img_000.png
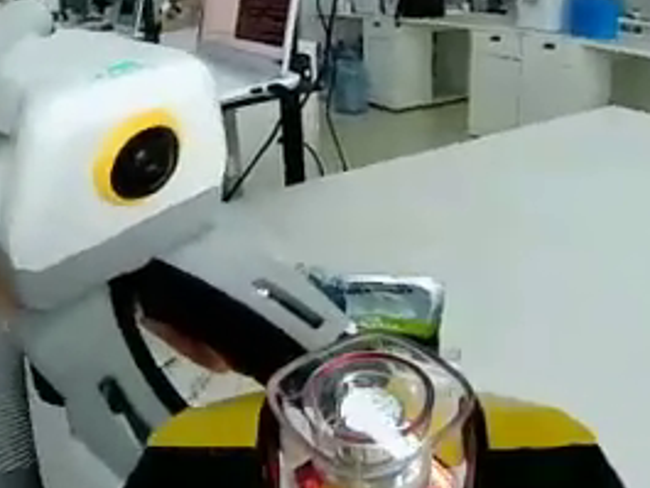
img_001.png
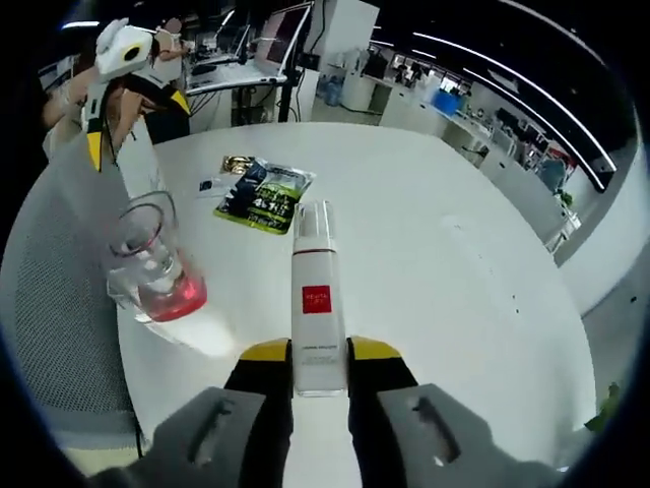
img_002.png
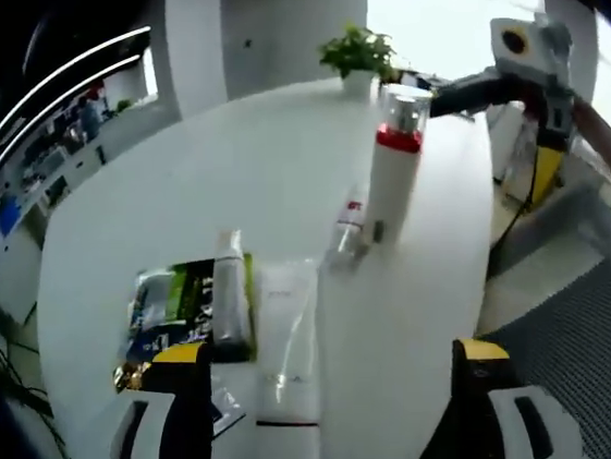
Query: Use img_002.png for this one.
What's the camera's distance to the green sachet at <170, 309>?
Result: 19.8 cm
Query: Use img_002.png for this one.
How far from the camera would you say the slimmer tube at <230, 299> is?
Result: 17.7 cm
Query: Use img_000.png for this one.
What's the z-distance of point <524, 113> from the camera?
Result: 267.8 cm
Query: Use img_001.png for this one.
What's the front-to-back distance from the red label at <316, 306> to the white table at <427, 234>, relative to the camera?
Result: 23.9 cm
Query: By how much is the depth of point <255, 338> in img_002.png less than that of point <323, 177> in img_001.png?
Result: 21.1 cm
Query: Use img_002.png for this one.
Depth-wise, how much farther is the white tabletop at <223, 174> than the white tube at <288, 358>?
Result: 25.3 cm
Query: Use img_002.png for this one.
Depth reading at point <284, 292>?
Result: 19.6 cm
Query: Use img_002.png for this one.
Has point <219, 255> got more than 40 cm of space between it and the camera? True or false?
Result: false
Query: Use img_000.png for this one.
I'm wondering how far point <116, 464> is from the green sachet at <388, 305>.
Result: 31.3 cm
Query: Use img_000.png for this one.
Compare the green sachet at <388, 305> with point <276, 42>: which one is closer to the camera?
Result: the green sachet at <388, 305>
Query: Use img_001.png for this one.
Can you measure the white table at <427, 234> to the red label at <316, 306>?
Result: 30.8 cm
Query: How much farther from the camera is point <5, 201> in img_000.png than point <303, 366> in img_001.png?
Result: 2.1 cm
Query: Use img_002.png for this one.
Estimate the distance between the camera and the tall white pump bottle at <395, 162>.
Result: 16.6 cm
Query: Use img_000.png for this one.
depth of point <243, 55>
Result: 68.7 cm
